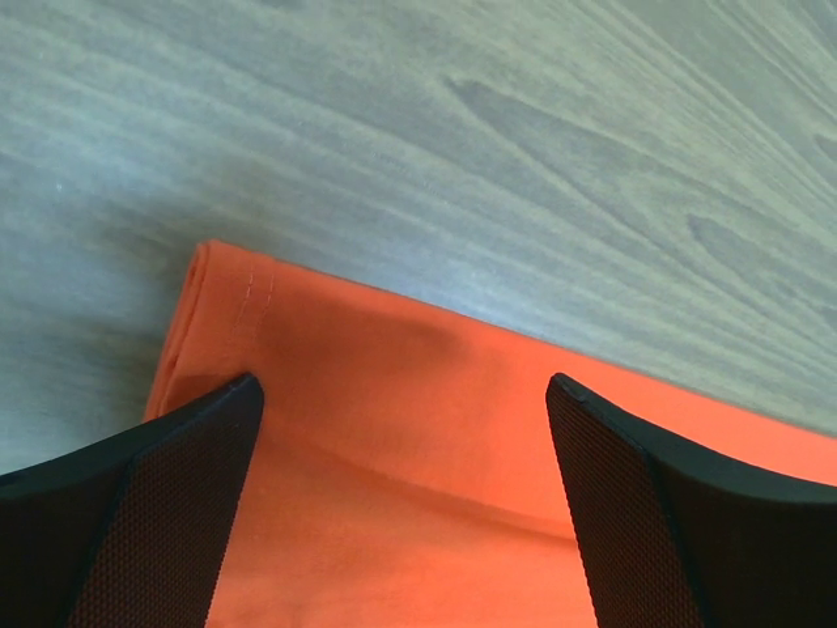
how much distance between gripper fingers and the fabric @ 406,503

The fabric @ 406,503 lies roughly 5.3 centimeters from the fingertips.

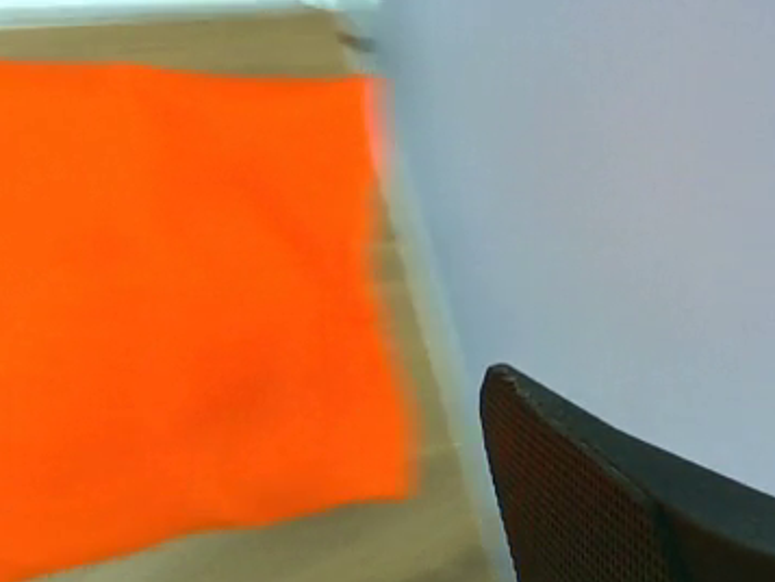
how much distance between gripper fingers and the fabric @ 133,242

The fabric @ 133,242 lies roughly 22.7 centimeters from the fingertips.

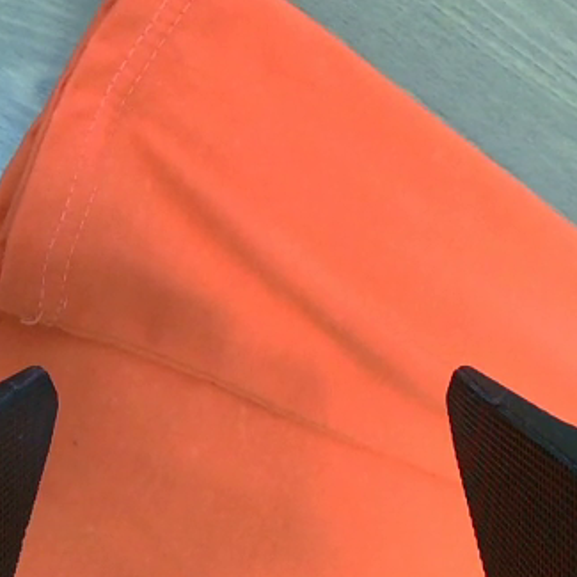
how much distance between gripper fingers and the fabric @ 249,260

The fabric @ 249,260 lies roughly 7.6 centimeters from the fingertips.

